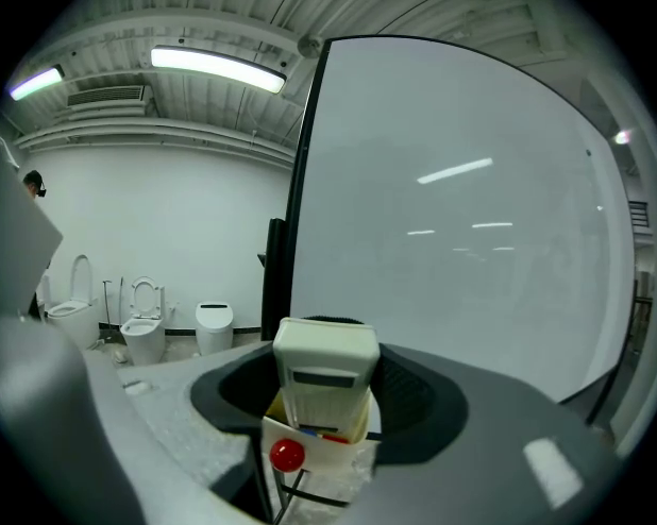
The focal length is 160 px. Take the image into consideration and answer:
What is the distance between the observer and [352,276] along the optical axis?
18.5 centimetres

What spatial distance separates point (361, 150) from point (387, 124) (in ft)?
0.200

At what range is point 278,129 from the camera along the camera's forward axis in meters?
1.775

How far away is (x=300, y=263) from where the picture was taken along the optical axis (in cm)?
20.1

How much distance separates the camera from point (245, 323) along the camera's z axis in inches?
82.40

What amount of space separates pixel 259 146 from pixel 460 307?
2.435m

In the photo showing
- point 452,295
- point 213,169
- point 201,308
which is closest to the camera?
point 452,295

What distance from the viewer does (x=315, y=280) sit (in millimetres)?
195

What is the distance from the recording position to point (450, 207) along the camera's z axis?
16.0 centimetres

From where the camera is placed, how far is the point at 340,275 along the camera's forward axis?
0.188m

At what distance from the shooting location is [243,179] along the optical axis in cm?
196.7

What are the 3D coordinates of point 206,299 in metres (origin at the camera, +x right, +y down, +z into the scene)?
(-1.591, 0.479, 1.773)

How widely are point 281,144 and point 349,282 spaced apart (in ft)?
9.013

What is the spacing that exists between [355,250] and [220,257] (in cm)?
221.6

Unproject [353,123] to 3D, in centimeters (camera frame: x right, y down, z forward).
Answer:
(3.7, -20.4, 19.2)

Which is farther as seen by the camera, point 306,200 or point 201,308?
point 201,308

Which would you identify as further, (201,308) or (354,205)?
(201,308)

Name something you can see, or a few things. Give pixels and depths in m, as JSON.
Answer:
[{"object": "black-framed whiteboard", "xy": [453, 229], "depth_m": 0.159}]
